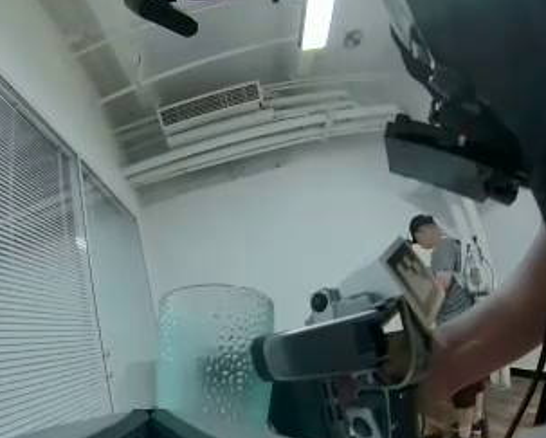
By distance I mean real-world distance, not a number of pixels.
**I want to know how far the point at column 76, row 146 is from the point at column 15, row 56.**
63.6 cm.

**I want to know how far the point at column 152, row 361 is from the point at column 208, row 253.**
120.0 cm.

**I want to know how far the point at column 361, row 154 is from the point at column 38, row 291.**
333.3 cm.

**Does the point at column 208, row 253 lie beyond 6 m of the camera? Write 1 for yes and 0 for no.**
0

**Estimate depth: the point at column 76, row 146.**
137.2 cm.

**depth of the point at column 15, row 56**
87.4 cm.

